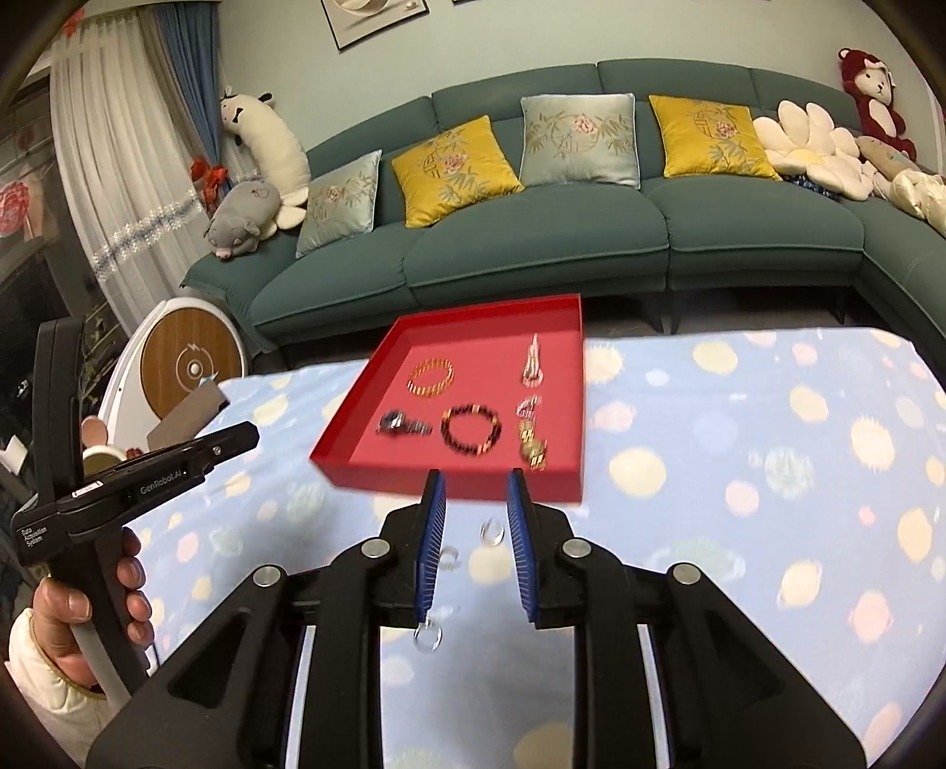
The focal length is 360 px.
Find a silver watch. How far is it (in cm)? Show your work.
Pixel: (404, 425)
Edge pixels: (379, 422), (425, 422)
Size in the image = 425 - 379 = 46 px
Physical size ≈ 4.8 cm
Distance = focal length × physical size / size in the image = 360 × 4.8 / 46 = 37.6 cm
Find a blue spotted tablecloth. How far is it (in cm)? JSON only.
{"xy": [739, 474], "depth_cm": 22.5}
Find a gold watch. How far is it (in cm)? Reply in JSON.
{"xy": [533, 450], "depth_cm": 30.1}
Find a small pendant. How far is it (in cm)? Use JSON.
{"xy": [527, 407], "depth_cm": 35.5}
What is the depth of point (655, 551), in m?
0.209
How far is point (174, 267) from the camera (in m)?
1.180
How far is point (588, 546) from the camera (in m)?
0.077
